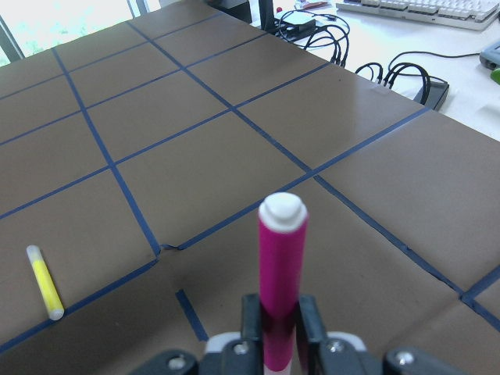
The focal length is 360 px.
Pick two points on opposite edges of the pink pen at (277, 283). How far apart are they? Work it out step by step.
Real size ≈ 1.4 cm
Opposite edges: (260, 283), (299, 283)
Apparent size = 299 − 260 = 39 px
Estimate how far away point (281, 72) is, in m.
0.742
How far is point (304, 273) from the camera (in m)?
0.393
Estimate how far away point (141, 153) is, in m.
0.612
